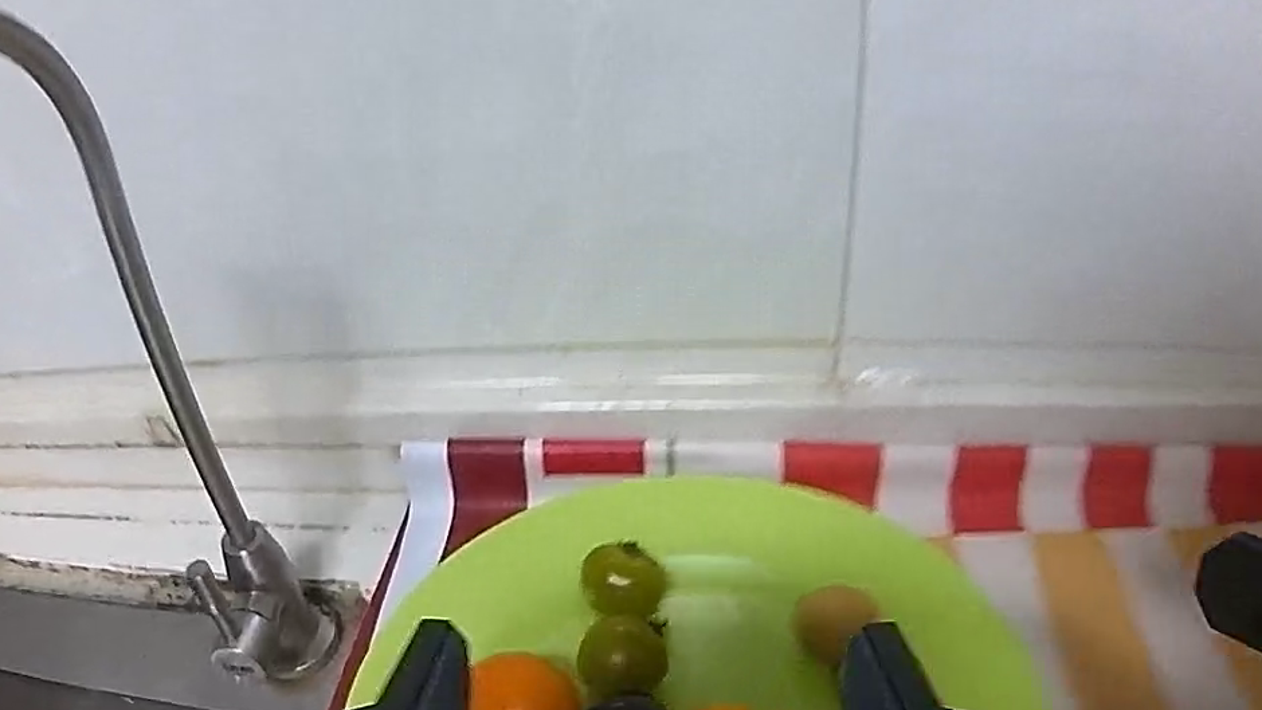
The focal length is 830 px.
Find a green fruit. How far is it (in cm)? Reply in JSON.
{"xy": [624, 580], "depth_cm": 27.4}
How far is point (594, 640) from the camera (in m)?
0.252
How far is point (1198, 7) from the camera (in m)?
0.227
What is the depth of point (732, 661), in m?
0.273
